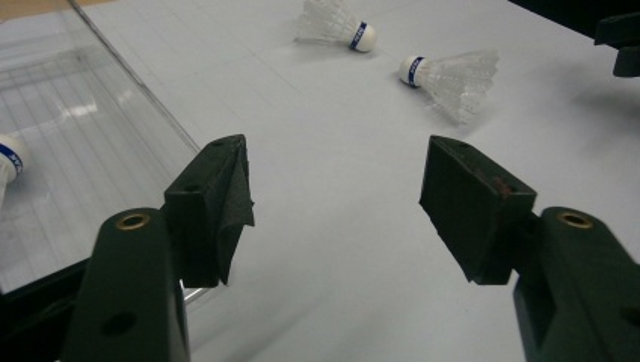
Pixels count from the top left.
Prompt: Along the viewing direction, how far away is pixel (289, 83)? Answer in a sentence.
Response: In this image, the depth of pixel (289, 83) is roughly 29.4 cm.

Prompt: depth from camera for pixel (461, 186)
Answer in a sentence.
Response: Pixel (461, 186) appears at a camera distance of 9.1 cm.

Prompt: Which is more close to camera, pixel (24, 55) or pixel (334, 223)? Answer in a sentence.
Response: Of pixel (24, 55) and pixel (334, 223), the lower depth value goes to pixel (334, 223).

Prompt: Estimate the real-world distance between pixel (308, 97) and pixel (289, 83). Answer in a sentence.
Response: In the real scene, pixel (308, 97) and pixel (289, 83) are separated by 2.5 cm, point to point.

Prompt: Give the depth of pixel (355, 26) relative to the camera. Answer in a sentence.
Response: Along the camera's viewing axis, pixel (355, 26) is 32.1 cm out.

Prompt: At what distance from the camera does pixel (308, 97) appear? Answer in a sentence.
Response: The camera is separated from pixel (308, 97) by 28.5 cm.

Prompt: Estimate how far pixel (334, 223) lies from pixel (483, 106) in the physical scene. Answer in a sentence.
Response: Between pixel (483, 106) and pixel (334, 223), the distance is 20.4 cm.

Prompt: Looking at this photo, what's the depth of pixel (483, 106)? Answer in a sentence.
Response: The scene depth at pixel (483, 106) is 31.0 cm.

